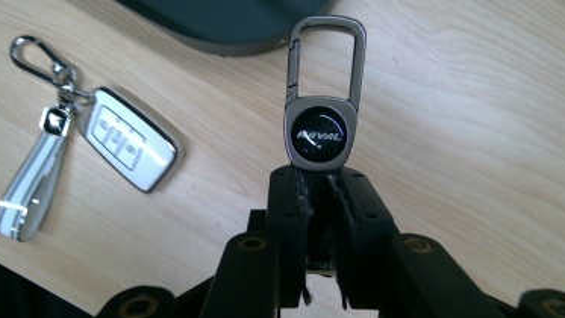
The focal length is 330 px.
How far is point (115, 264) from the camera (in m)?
0.23
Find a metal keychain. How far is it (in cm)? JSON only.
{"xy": [23, 205], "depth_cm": 20.6}
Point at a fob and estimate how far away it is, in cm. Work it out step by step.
Pixel: (127, 138)
Opposite edges: (91, 107), (166, 172)
Apparent size = √((166 - 91)² + (172 - 107)²) = 99 px
Real size ≈ 6.1 cm
Depth = focal length · real size / apparent size = 330 · 6.1 / 99 = 20.3 cm
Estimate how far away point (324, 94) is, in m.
0.21
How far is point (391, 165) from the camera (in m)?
0.22
